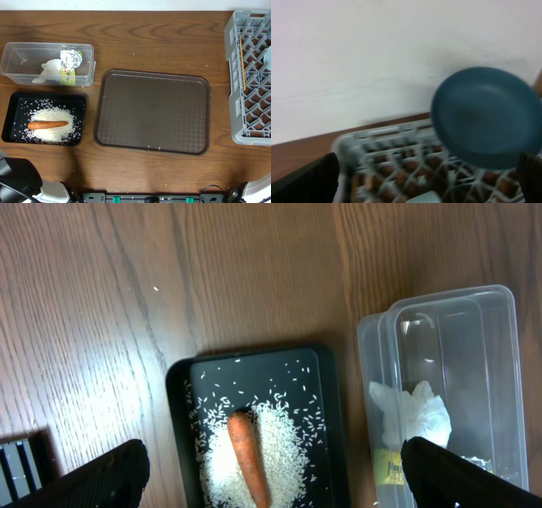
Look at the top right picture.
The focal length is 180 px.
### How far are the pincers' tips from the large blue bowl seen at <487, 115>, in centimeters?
29.2 centimeters.

